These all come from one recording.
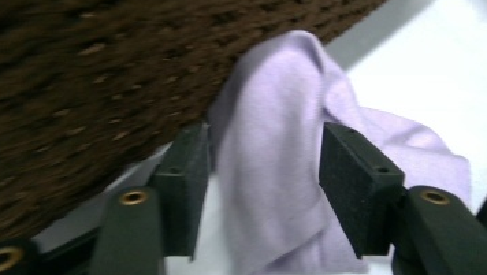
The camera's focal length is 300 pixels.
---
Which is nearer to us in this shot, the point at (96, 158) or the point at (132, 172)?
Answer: the point at (96, 158)
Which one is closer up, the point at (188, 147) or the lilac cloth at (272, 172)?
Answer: the point at (188, 147)
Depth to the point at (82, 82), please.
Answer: 8.9 cm
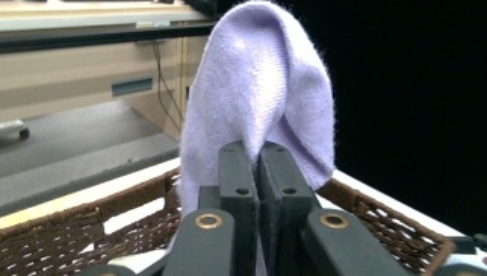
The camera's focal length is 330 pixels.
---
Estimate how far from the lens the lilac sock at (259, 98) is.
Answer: 11.2 cm
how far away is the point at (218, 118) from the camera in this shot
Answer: 12.8 cm
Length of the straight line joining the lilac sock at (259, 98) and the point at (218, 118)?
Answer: 2.3 cm
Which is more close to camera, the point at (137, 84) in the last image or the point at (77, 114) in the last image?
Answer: the point at (137, 84) in the last image
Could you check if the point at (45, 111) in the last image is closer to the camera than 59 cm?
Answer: no
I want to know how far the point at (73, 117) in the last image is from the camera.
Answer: 206.0 cm
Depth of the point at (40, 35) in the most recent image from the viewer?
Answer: 100.4 cm
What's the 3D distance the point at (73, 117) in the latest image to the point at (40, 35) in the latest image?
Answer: 116.9 cm
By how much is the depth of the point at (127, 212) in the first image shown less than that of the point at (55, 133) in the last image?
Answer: 180.9 cm
